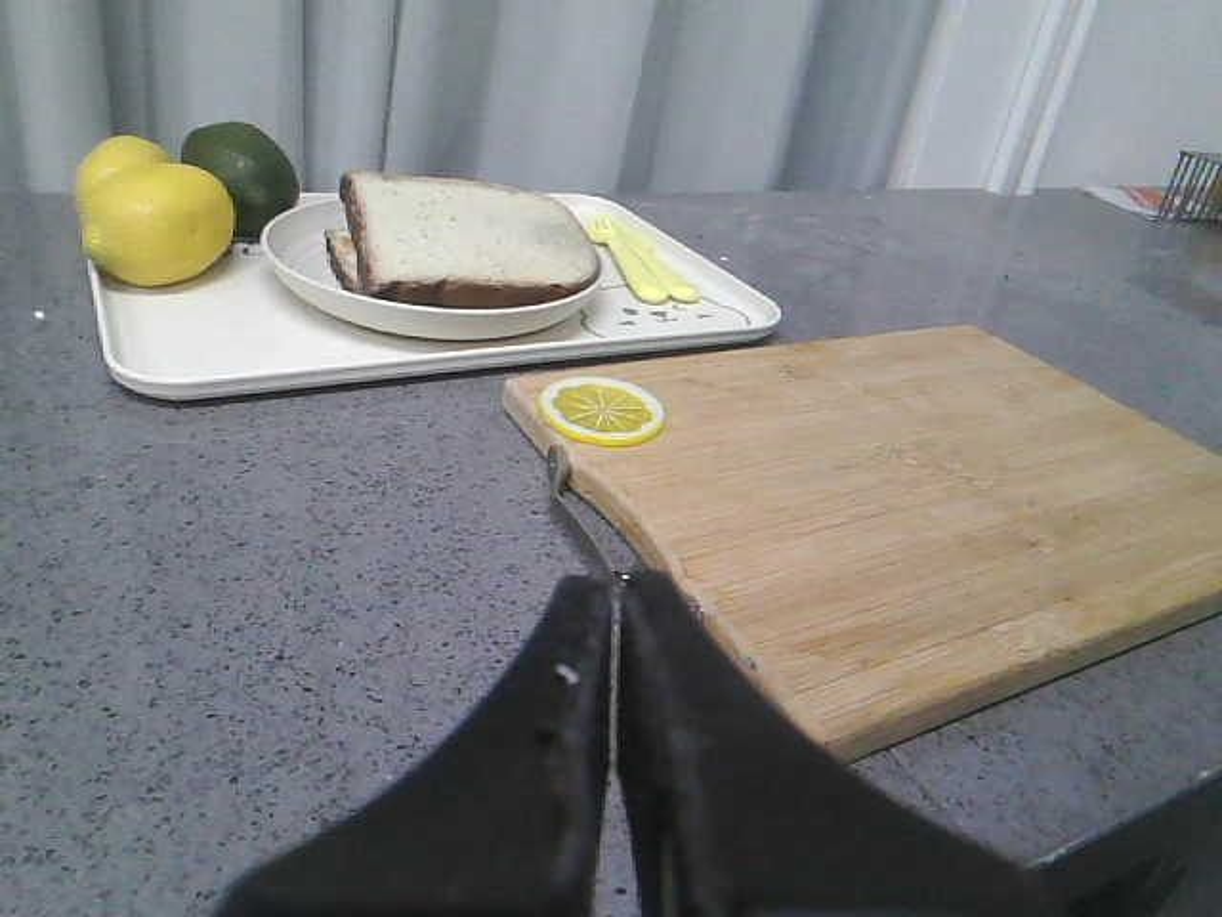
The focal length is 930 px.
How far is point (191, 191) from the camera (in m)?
0.502
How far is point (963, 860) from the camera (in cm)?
6.2
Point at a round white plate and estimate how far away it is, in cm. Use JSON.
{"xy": [294, 247], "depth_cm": 55.8}
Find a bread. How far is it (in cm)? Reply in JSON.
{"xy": [455, 243], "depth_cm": 51.3}
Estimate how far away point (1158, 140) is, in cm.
115.9
